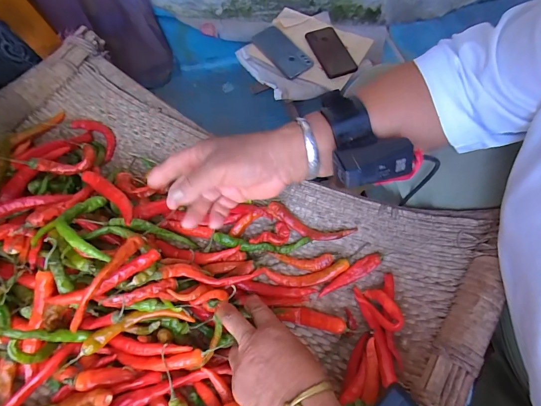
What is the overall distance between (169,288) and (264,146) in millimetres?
182

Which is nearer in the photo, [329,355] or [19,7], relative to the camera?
[329,355]

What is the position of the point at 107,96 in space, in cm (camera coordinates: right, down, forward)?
(-23.2, -15.4, 48.5)

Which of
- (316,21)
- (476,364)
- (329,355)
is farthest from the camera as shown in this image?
(316,21)

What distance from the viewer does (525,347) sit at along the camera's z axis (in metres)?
0.218

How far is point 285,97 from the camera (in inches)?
27.94

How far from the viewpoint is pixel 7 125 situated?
0.432m

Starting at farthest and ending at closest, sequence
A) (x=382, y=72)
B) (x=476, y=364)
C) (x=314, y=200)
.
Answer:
1. (x=314, y=200)
2. (x=382, y=72)
3. (x=476, y=364)

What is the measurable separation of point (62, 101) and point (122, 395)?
0.386m

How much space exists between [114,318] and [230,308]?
0.106 meters

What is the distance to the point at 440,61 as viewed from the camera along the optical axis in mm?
278

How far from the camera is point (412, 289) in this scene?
0.332 m

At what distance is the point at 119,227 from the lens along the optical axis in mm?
356

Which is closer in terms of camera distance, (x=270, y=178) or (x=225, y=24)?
(x=270, y=178)

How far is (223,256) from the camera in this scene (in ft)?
1.243

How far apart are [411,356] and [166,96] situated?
92.3cm

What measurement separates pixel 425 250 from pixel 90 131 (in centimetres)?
46.7

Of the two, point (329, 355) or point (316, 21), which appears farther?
point (316, 21)

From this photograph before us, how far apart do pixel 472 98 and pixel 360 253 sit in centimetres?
20.2

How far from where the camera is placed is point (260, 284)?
37.2 centimetres

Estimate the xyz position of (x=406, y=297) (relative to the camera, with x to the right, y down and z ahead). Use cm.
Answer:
(15.1, 10.4, 33.1)

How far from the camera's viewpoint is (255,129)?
0.988 meters

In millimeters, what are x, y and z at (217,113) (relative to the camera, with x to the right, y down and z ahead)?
(-156, -270, 970)
